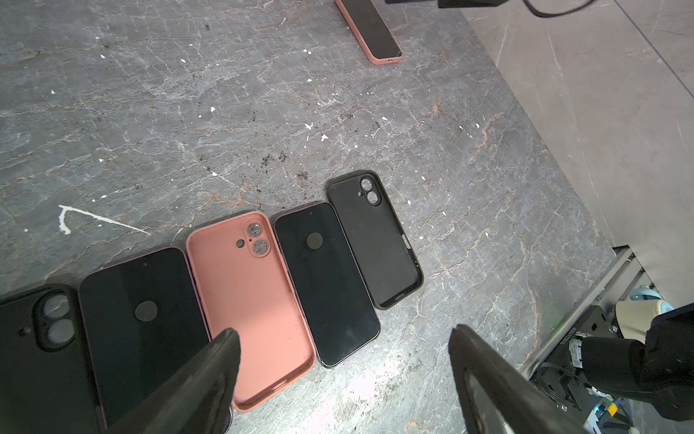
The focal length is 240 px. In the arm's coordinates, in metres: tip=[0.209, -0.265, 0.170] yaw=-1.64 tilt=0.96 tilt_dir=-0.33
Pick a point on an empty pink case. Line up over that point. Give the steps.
Empty pink case: at (248, 313)
Where the gripper would land: (287, 337)
Offset right in the picture ≈ -0.037 m
Offset up in the picture ≈ 0.018 m
Picture right, in the arm's axes = (cos(yaw), sin(yaw)) = (cos(-1.64), sin(-1.64)) = (-0.069, -0.998)
Picture up, in the arm's axes = (-sin(yaw), cos(yaw)) = (0.998, -0.069)
Move = offset right × picture right + offset up × picture up = -0.037 × (-0.069, -0.998) + 0.018 × (0.998, -0.069) = (0.021, 0.036) m
Goal = tip + move = (0.209, -0.265) + (0.021, 0.036) = (0.230, -0.229) m
Distance to move = √(0.021² + 0.036²) = 0.042 m
Lined up to begin with (within 0.02 m)? 0.042 ≥ 0.02, so no
